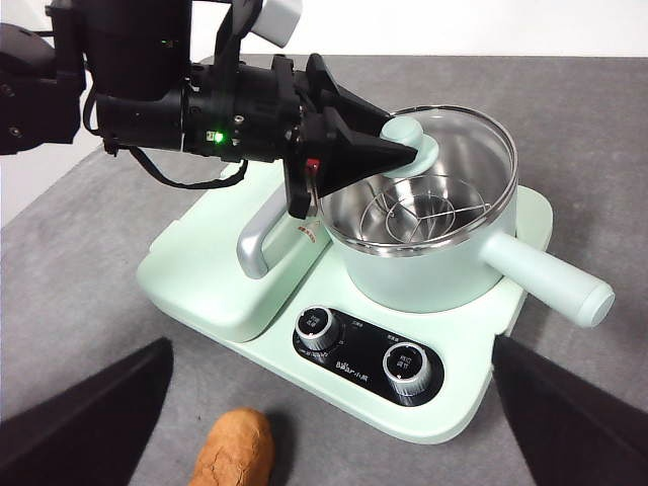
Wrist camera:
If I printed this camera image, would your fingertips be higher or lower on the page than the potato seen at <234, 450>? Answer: higher
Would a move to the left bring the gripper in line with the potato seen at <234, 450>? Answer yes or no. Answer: yes
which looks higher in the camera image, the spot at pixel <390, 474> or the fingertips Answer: the fingertips
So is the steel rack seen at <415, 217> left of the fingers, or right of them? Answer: right
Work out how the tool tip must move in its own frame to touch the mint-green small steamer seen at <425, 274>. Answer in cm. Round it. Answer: right by 7 centimeters, down by 7 centimeters, forward by 20 centimeters
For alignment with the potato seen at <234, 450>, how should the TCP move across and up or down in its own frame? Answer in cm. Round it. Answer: left by 8 centimeters, down by 21 centimeters
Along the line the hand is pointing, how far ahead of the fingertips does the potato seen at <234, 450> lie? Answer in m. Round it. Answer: about 0.17 meters
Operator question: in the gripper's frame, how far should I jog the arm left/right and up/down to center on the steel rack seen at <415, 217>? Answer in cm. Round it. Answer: right by 7 centimeters, down by 5 centimeters
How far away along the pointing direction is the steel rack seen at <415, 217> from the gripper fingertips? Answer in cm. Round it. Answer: about 28 centimeters
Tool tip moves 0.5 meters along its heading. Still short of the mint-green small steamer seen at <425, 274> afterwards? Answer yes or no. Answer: no
